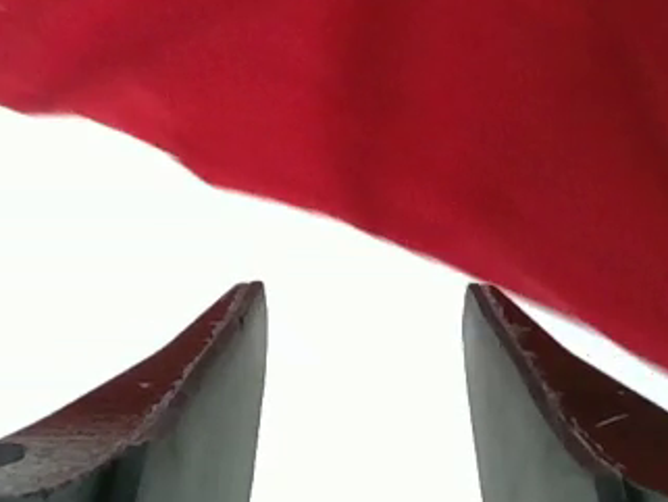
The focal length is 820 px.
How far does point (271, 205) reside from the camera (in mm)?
270

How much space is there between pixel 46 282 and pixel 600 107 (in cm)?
23.7

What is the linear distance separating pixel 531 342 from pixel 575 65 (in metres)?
0.108

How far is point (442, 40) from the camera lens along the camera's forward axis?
0.707ft

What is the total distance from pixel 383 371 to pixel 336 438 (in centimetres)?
3.2

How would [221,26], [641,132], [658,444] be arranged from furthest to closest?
[221,26], [641,132], [658,444]

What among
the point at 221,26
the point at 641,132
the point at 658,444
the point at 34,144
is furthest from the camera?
the point at 34,144

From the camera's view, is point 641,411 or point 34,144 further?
point 34,144

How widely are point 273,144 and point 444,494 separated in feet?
0.402

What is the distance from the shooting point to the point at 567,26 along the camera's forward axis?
19.6cm

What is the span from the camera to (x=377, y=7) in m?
0.225

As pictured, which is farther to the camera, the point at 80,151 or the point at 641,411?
the point at 80,151

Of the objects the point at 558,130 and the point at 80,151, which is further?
the point at 80,151

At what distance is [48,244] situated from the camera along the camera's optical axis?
332 millimetres

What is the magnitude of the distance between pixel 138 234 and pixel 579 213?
0.169 metres

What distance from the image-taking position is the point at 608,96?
0.635 ft

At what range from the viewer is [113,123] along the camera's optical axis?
294 millimetres

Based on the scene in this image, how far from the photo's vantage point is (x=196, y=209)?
0.941ft

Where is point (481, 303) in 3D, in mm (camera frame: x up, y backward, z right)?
(-8, -133, 25)

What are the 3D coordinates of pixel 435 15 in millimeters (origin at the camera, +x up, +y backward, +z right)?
(63, -215, 28)

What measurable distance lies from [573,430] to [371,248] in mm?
171

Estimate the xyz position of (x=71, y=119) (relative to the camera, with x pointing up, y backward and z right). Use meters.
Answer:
(0.050, -0.310, -0.099)

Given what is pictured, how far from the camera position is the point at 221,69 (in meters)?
0.255
